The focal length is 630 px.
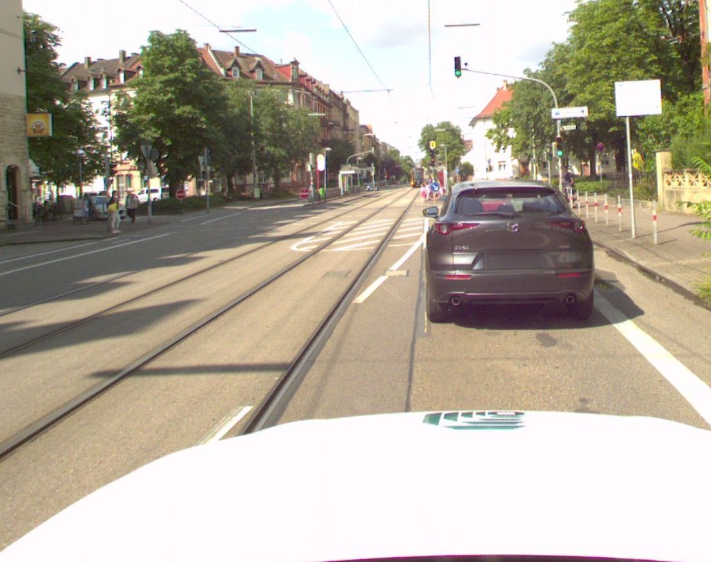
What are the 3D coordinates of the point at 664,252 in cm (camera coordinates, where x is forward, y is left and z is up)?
(1112, -587, 47)

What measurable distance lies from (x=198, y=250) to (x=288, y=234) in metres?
3.68

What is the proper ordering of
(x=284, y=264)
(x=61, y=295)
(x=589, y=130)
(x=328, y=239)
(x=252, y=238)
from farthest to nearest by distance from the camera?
1. (x=589, y=130)
2. (x=252, y=238)
3. (x=328, y=239)
4. (x=284, y=264)
5. (x=61, y=295)

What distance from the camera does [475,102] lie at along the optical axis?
57796 mm

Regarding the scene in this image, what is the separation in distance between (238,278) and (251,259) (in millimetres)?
2720

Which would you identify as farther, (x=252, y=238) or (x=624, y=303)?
(x=252, y=238)

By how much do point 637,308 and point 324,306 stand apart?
374 centimetres

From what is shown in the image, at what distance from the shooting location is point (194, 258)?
1483 centimetres

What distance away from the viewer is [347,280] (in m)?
9.88

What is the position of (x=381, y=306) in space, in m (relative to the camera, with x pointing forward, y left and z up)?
(7.93, -0.39, -0.29)

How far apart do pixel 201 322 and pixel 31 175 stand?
92.6 ft

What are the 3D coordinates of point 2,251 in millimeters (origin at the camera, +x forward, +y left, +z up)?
(21766, 10622, 1094)

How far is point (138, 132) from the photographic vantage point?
48.3 metres

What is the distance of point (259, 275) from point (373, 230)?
8418 millimetres

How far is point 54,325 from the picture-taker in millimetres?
8249

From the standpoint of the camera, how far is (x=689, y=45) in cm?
3108

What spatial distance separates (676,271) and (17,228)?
28.3m

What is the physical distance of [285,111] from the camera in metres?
74.8

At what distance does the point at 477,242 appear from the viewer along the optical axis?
20.0 feet

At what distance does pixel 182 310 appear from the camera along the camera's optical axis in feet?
27.7

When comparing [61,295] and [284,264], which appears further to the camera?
[284,264]

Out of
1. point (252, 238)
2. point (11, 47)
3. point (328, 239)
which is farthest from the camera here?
point (11, 47)

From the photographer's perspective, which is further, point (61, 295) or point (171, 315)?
point (61, 295)
